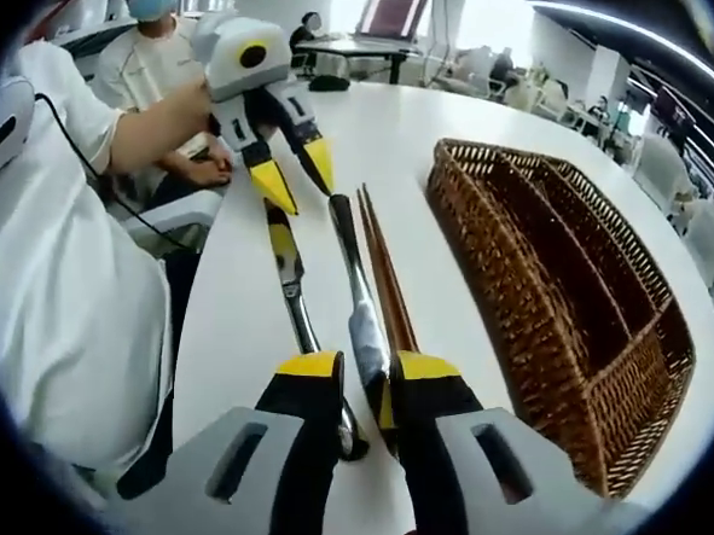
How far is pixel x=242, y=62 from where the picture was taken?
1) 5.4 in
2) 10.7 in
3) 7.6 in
1

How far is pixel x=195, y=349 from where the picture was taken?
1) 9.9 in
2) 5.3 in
2

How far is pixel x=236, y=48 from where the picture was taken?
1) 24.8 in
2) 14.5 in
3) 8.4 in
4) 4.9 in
4

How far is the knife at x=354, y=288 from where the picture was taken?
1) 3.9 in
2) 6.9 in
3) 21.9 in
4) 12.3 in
2

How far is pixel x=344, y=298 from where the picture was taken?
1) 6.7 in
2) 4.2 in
1

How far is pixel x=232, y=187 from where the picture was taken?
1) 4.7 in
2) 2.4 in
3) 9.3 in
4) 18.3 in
3

